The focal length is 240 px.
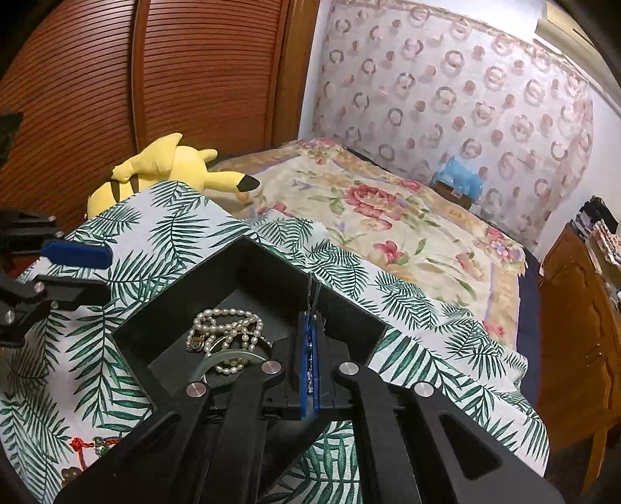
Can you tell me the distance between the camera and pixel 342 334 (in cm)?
16.4

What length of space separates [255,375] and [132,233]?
285mm

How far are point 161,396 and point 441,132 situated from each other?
6.479 ft

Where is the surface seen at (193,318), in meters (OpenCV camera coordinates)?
(-0.093, 0.046, 0.174)

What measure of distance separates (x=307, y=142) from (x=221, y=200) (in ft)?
2.482

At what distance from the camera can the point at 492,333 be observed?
53.7cm

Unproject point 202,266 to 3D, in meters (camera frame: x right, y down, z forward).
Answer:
(-0.076, 0.004, 0.157)

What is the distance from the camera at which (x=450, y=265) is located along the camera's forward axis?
726 mm

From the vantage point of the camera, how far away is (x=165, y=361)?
0.152 m

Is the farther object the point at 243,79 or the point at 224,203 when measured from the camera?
the point at 243,79

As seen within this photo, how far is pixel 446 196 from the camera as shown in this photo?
139.8 centimetres

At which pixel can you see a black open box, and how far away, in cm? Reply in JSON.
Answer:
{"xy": [248, 268], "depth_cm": 19.1}

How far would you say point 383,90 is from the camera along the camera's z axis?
1.453 m

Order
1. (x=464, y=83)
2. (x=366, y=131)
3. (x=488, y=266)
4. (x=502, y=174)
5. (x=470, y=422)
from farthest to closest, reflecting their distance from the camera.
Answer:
(x=366, y=131)
(x=502, y=174)
(x=464, y=83)
(x=488, y=266)
(x=470, y=422)

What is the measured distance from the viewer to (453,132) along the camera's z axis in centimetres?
133.4

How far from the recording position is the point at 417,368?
17.6 cm

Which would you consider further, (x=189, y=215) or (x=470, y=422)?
(x=189, y=215)

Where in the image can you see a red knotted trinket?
[84,444]

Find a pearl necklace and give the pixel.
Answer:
(225, 326)

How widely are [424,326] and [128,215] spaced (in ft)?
2.054

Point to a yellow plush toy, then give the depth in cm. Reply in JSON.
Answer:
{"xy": [167, 163], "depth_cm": 51.3}

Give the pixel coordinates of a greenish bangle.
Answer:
(214,359)
